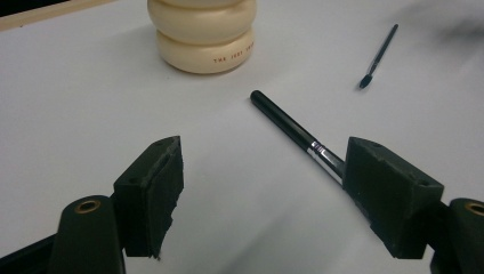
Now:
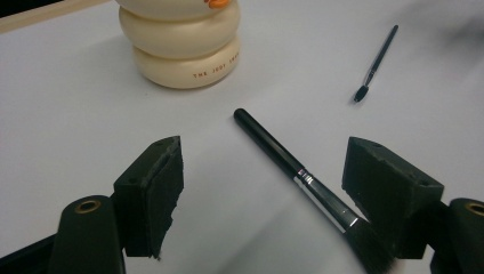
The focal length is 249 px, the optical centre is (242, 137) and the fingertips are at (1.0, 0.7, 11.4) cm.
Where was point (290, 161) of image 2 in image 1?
[303, 134]
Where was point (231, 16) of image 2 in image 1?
[250, 7]
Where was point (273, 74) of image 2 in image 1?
[285, 63]
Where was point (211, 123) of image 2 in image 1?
[228, 106]
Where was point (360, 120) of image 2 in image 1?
[365, 105]
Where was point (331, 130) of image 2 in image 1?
[339, 112]
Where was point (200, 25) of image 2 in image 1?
[222, 13]
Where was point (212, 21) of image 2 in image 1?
[234, 10]
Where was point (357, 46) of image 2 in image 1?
[361, 41]
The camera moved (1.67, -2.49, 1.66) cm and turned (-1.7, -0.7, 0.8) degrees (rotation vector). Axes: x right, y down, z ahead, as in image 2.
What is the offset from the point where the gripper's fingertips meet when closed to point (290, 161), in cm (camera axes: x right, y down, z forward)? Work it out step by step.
In image 1: (303, 134)
Lens distortion: small
Without the rotation = (303, 134) rotated by (1.7, 0.7, -0.8) degrees = (306, 126)
Shift in y = 126 - 161 = -35 px
Pixels from centre = 126 - 137 = -11 px
Depth = (focal length × move down - pixels from centre × move ahead) / shift = (249 × (-2.49) - (-11) × 1.66) / (-35) = (-620.01 - (-18.26)) / (-35) = -601.75 / (-35) = 17.2 cm
Right of the camera = (x - centre x) × depth / focal length = (290 - 242) × 17.2 / 249 = 3.3 cm
Down from the camera = (y - centre y) × depth / focal length = (161 - 137) × 17.2 / 249 = 1.7 cm
Offset = (right, down, depth) - fingertips = (3.3, 1.7, 17.2) - (1.0, 0.7, 11.4) = (2.3, 1.0, 5.8) cm
Would closing now pinch that exact spot? no
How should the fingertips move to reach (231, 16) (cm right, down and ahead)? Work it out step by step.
In image 1: (250, 7)
Lens distortion: small
Without the rotation = (250, 7) rotated by (1.7, 0.7, -0.8) degrees = (251, -3)
Shift in x = 251 - 231 = 20 px
Pixels from centre = 251 - 242 = 9 px
Depth = (focal length × move right - pixels from centre × move ahead) / shift = (249 × 1.67 - 9 × 1.66) / 20 = (415.83 - 14.94) / 20 = 400.89 / 20 = 20.0 cm
Right of the camera = (x - centre x) × depth / focal length = (231 - 242) × 20.0 / 249 = -0.9 cm
Down from the camera = (y - centre y) × depth / focal length = (16 - 137) × 20.0 / 249 = -9.7 cm
Offset = (right, down, depth) - fingertips = (-0.9, -9.7, 20.0) - (1.0, 0.7, 11.4) = (-1.9, -10.4, 8.6) cm
Would closing now pinch that exact spot? no
